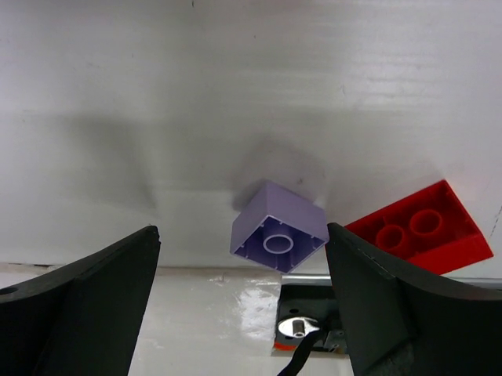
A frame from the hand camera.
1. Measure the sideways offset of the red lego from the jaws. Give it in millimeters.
Right by 81 mm.
